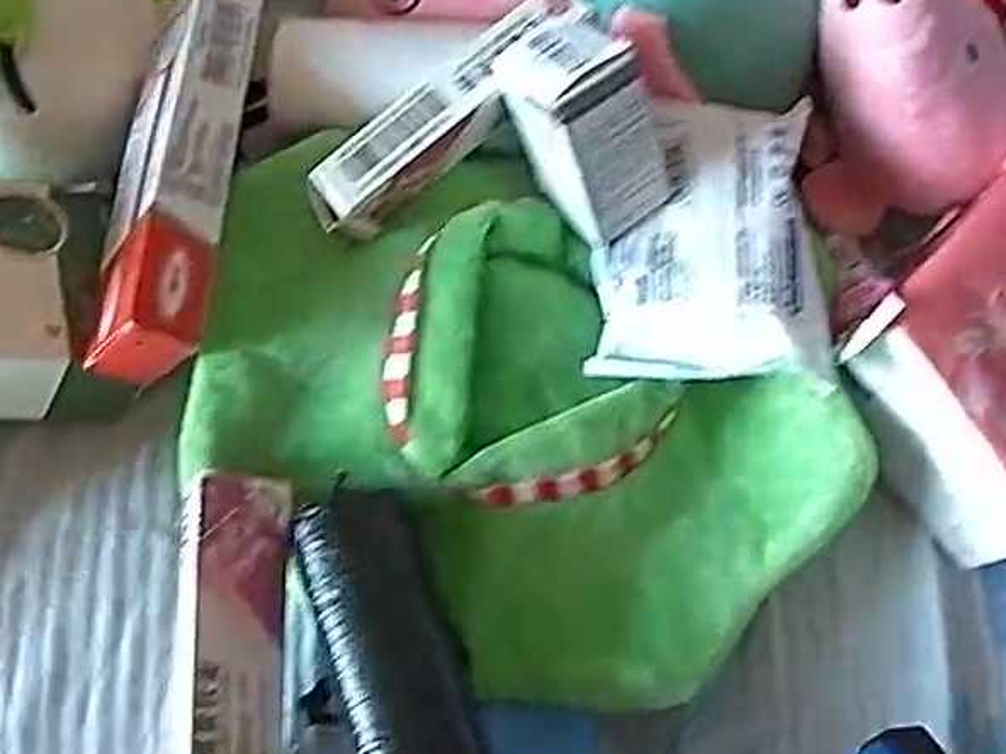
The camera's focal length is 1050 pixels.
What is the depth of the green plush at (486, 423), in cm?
31.3
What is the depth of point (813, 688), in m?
0.30
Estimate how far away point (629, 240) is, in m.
0.31
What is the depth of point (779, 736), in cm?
29.4
